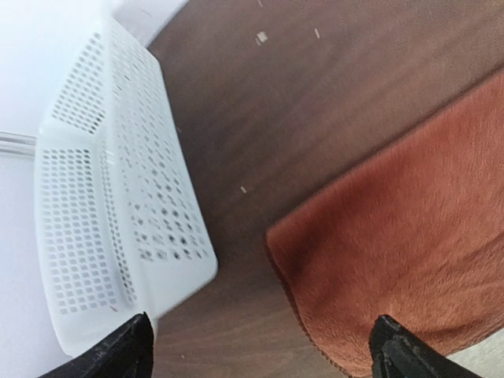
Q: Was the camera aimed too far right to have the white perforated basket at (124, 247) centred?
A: yes
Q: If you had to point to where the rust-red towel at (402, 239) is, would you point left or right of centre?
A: right
